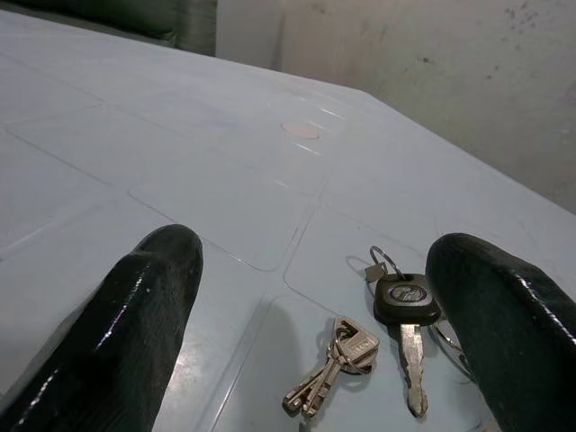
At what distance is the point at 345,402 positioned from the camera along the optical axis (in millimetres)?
145

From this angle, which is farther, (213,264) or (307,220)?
(307,220)

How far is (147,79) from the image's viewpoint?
1.512ft

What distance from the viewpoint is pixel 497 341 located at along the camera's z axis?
74mm

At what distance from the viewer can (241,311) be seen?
0.163 m

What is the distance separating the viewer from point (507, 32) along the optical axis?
88.1 cm

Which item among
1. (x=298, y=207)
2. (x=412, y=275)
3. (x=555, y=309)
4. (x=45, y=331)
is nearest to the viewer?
(x=555, y=309)

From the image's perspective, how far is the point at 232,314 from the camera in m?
0.160

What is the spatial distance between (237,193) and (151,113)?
0.161 meters

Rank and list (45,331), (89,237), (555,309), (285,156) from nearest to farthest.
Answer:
(555,309) < (45,331) < (89,237) < (285,156)

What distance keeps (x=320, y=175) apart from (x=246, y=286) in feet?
0.606

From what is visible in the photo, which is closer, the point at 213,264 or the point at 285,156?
the point at 213,264

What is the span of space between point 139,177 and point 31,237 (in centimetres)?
8.5

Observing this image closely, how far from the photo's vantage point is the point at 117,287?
0.066m

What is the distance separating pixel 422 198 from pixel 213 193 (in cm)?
21.6

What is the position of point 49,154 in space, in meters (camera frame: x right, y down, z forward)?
(-0.158, -0.039, 0.233)

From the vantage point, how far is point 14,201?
0.602 ft

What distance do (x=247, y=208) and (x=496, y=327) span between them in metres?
0.189

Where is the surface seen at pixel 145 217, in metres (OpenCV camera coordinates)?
(-0.084, 0.001, 0.204)

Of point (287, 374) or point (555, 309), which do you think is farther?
point (287, 374)

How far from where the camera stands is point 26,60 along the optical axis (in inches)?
15.27

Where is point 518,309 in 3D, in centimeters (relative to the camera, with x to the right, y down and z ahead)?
(4.2, 1.8, 6.9)

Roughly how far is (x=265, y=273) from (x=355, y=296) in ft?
0.168
